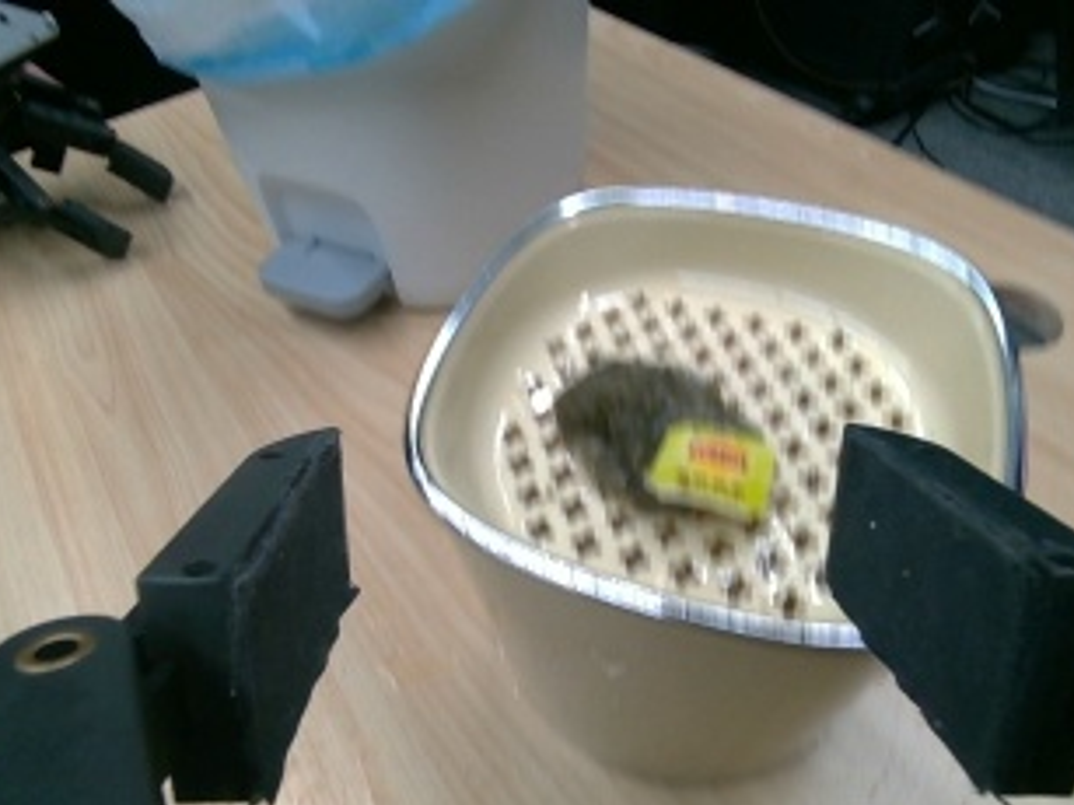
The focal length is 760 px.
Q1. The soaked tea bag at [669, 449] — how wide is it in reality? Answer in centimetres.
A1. 5.9 cm

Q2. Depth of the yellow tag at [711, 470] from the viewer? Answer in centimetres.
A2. 19.1 cm

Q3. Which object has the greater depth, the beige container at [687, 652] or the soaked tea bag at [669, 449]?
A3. the soaked tea bag

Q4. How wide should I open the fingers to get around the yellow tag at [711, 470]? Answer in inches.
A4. 1.2 in

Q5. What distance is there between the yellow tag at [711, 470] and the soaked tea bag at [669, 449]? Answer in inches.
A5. 0.5 in

